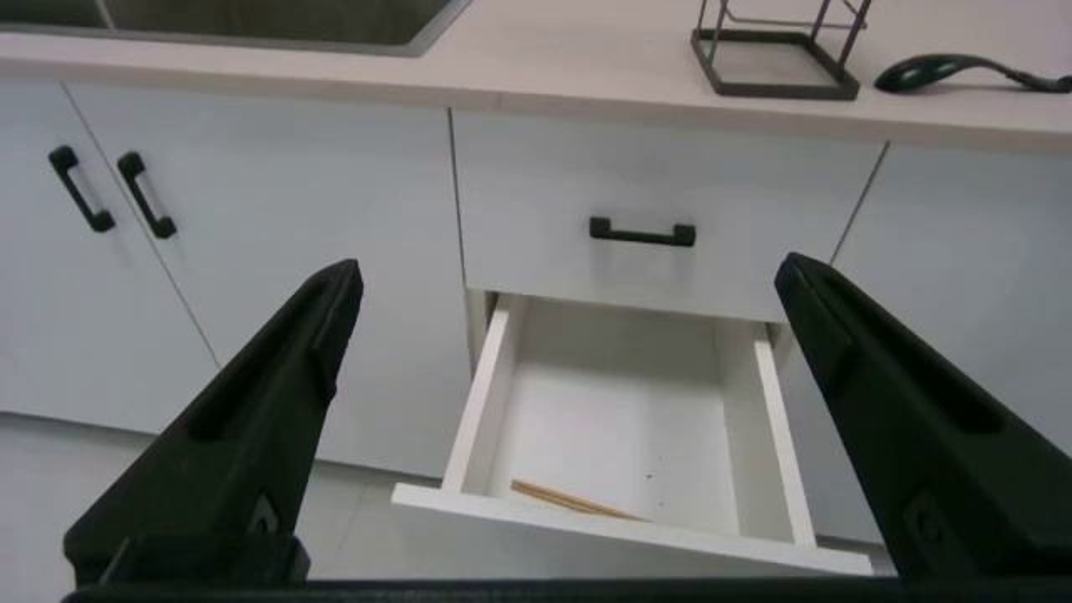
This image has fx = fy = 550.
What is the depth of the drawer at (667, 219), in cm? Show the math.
Actual span ≈ 37.3 cm
Edges: (459, 203), (841, 233)
Apparent span = √((841 - 459)² + (233 - 203)²) = 383 px
Depth = focal length · actual span / apparent span = 550 · 37.3 / 383 = 53.6 cm
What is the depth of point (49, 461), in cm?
103.3
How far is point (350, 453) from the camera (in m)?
0.891
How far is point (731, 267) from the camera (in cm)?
56.3
